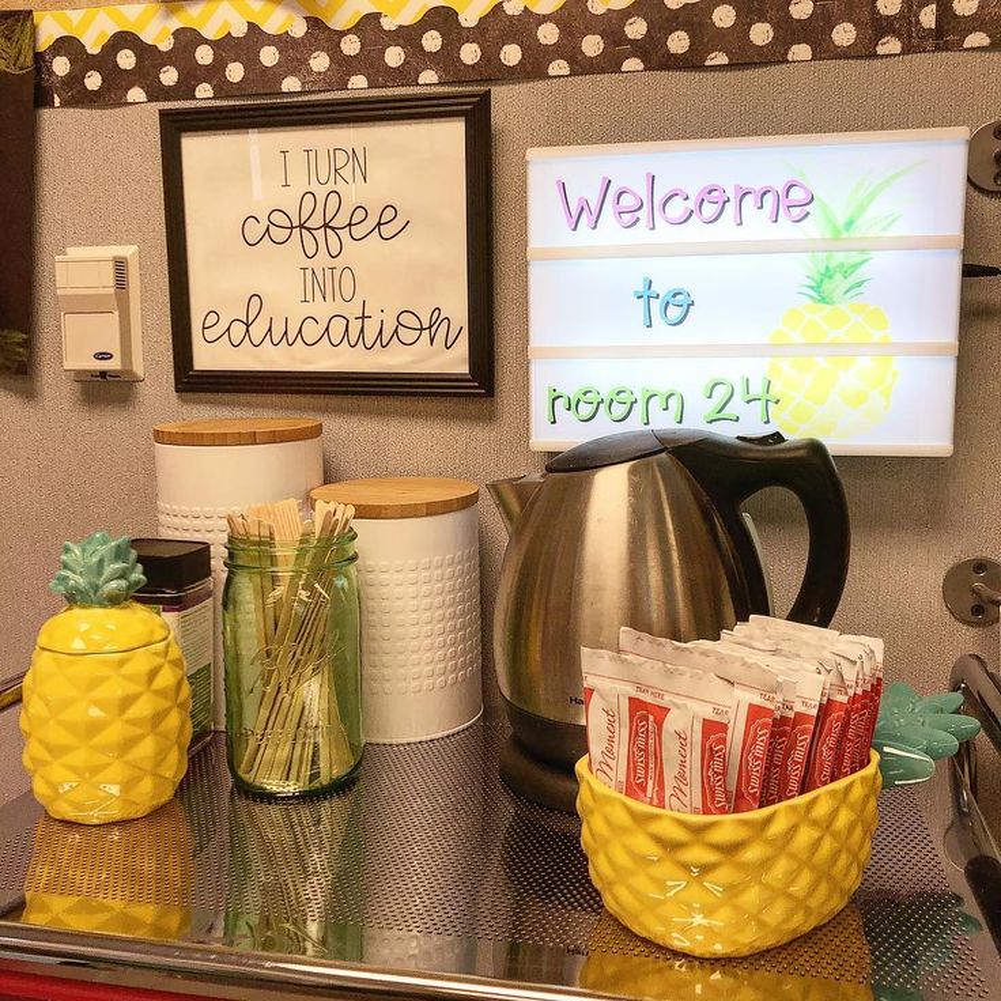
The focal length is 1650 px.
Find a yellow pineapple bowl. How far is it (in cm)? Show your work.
Location: (729, 864)
Edge pixels: (590, 872), (868, 856)
Size in pixels = sqrt((868 - 590)**2 + (872 - 856)**2) = 278 px
Real size ~ 14.7 cm
Depth = focal length * real size / size in pixels = 1650 * 14.7 / 278 = 87.2 cm
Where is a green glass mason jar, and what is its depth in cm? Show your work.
Location: (291, 665)
Edge pixels: (289, 543), (294, 793)
Size in pixels = sqrt((294 - 289)**2 + (793 - 543)**2) = 250 px
Real size ~ 16.0 cm
Depth = focal length * real size / size in pixels = 1650 * 16.0 / 250 = 105.6 cm
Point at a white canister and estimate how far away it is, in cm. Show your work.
Location: (231, 486)
Edge pixels: (215, 725), (253, 418)
Size in pixels = sqrt((253 - 215)**2 + (725 - 418)**2) = 309 px
Real size ~ 21.8 cm
Depth = focal length * real size / size in pixels = 1650 * 21.8 / 309 = 116.4 cm
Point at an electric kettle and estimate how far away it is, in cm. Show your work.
Location: (641, 569)
Edge pixels: (499, 680), (818, 441)
Size in pixels = sqrt((818 - 499)**2 + (680 - 441)**2) = 399 px
Real size ~ 24.3 cm
Depth = focal length * real size / size in pixels = 1650 * 24.3 / 399 = 100.5 cm
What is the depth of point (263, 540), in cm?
104.3
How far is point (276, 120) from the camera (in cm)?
124.1
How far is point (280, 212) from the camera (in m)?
1.257
